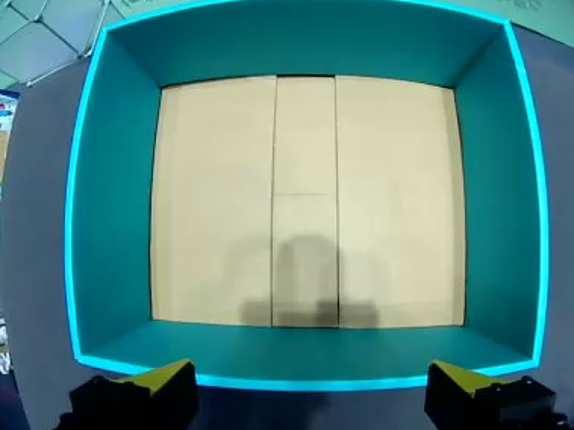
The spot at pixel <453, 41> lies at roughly twenty-four centimetres from the camera.
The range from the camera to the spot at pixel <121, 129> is twenty-nine centimetres.
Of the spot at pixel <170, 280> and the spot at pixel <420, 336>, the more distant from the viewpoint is the spot at pixel <170, 280>.
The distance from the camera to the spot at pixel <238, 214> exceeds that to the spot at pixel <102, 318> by nine centimetres.
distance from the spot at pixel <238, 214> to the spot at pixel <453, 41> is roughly twenty-eight centimetres
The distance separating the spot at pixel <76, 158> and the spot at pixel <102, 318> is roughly fourteen centimetres.
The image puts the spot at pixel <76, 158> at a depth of twenty-two centimetres.
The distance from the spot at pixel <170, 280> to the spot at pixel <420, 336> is twenty-seven centimetres.
